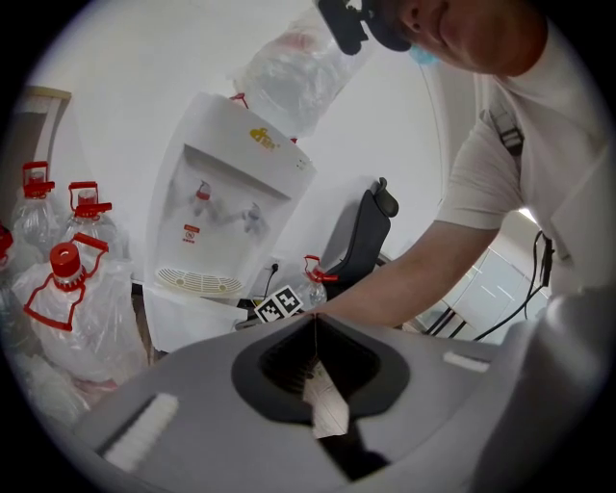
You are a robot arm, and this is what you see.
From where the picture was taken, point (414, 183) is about 117.6 centimetres away.
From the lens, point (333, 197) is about 77.6 centimetres away.
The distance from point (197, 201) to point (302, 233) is 58.6 centimetres.
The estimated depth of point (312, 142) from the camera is 55.0 centimetres.
